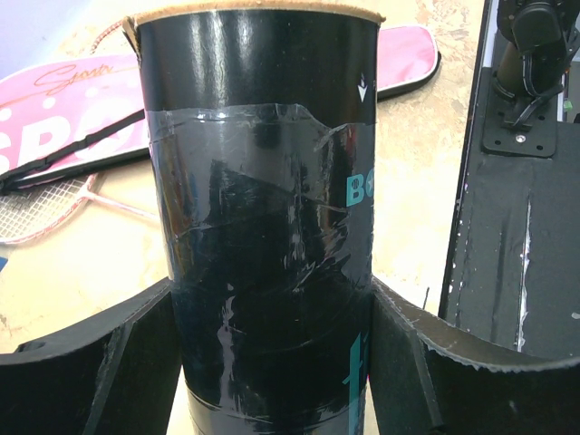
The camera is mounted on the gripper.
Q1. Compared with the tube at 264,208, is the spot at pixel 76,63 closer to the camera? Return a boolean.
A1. false

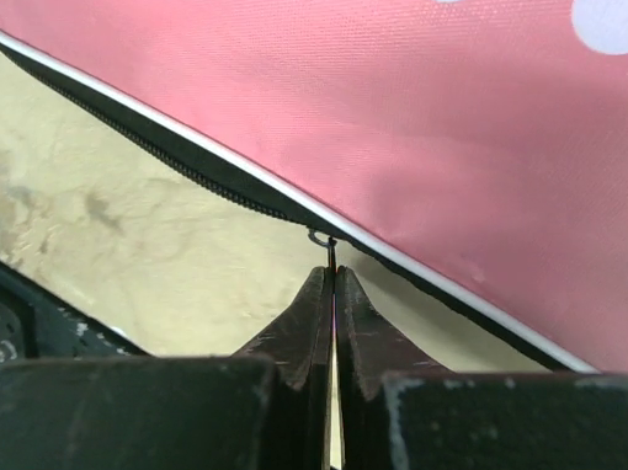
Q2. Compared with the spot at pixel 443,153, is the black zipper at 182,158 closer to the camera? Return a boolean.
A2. false

